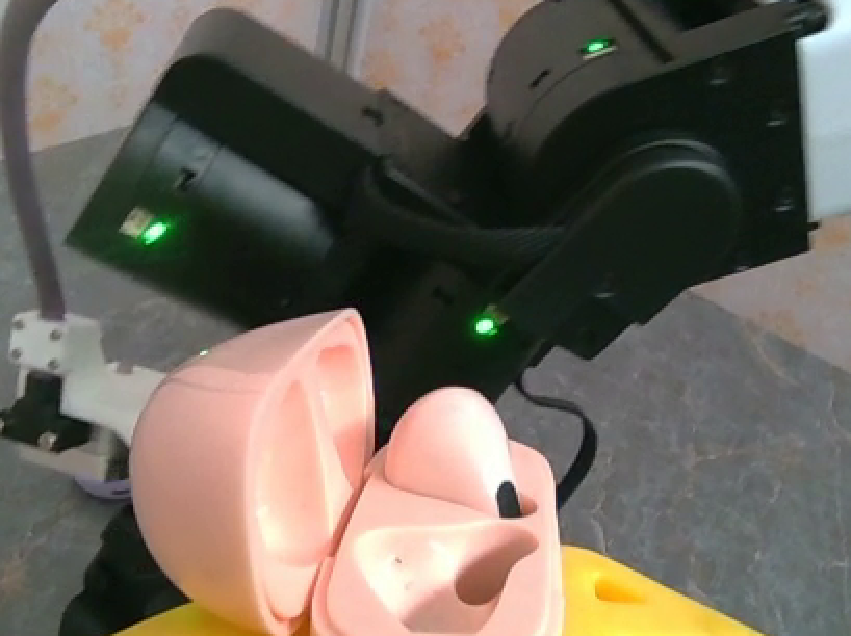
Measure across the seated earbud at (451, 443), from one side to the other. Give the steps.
Actual span: about 1.2 cm
Opposite edges: (397, 428), (509, 460)
Span in the image = sqrt((509 - 397)^2 + (460 - 428)^2) = 116 px
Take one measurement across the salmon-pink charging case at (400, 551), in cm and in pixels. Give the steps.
Actual span: about 3.5 cm
Opposite edges: (152, 551), (558, 551)
Span in the image = 558 - 152 = 406 px
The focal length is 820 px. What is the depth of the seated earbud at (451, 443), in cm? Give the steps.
Depth = focal length * actual span / span in the image = 820 * 1.2 / 116 = 8.5 cm
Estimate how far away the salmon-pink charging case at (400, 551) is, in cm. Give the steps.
Depth = focal length * actual span / span in the image = 820 * 3.5 / 406 = 7.1 cm
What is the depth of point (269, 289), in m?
0.197
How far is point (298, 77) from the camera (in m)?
0.189
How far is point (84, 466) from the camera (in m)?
0.254
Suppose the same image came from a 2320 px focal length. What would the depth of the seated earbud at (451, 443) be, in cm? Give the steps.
Depth = focal length * actual span / span in the image = 2320 * 1.2 / 116 = 24.0 cm
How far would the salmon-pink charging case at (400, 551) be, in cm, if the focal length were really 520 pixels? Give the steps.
Depth = focal length * actual span / span in the image = 520 * 3.5 / 406 = 4.5 cm
